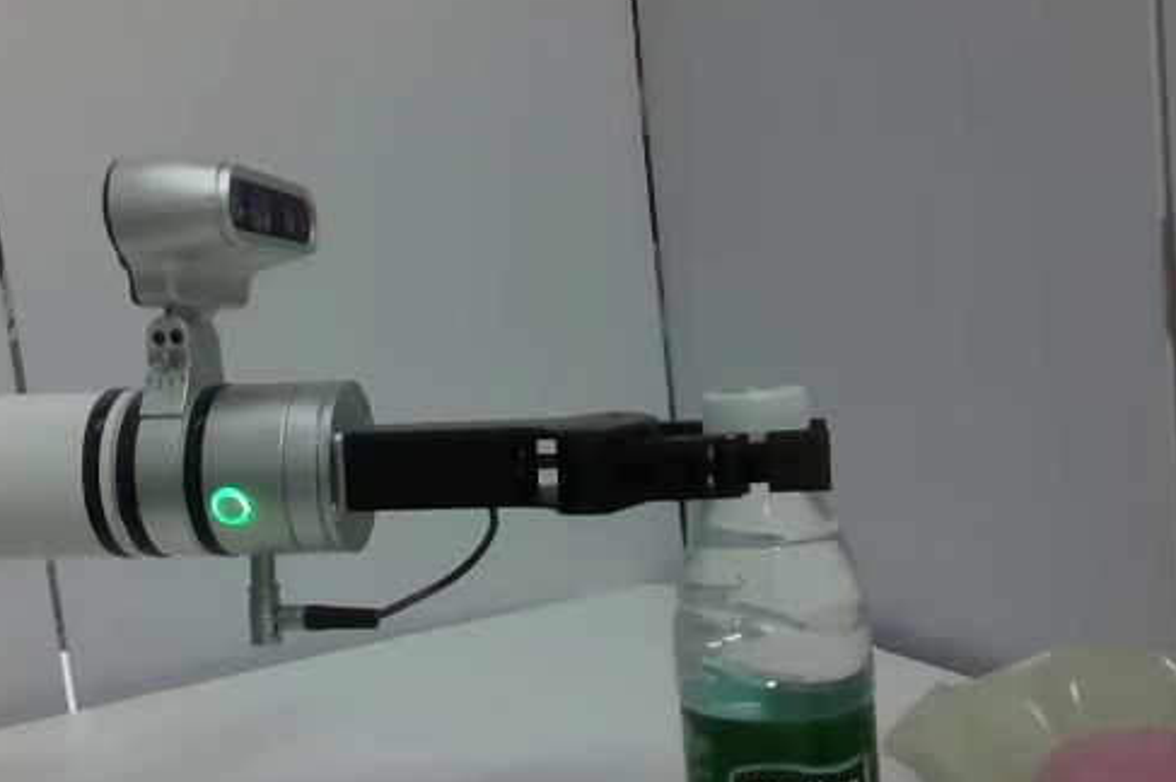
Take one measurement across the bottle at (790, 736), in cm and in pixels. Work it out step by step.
True size ≈ 5.6 cm
Edges: (684, 744), (874, 730)
Size in the image = √((874 − 684)² + (744 − 730)²) = 191 px
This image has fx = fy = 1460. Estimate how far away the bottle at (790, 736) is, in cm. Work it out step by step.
Depth = focal length × true size ÷ size in the image = 1460 × 5.6 ÷ 191 = 42.8 cm
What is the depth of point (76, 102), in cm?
80.8
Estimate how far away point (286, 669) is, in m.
0.860
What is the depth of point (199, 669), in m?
0.868
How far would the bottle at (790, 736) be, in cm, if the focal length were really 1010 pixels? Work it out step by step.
Depth = focal length × true size ÷ size in the image = 1010 × 5.6 ÷ 191 = 29.6 cm
